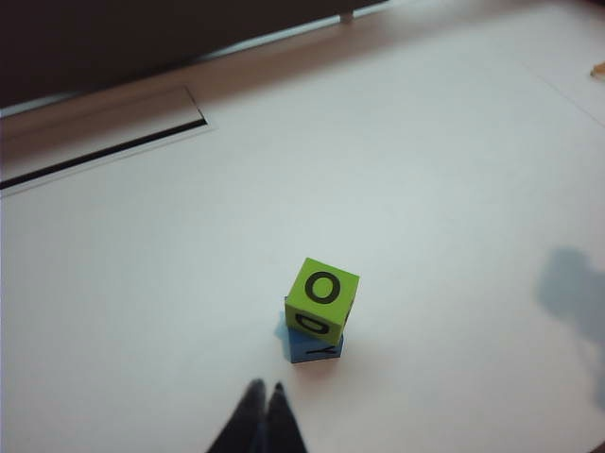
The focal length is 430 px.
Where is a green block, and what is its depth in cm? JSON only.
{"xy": [319, 299], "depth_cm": 35.8}
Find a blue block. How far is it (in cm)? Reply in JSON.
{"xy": [307, 348], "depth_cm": 40.0}
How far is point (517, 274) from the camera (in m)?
0.492
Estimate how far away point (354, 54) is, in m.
0.728
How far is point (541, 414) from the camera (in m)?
0.404
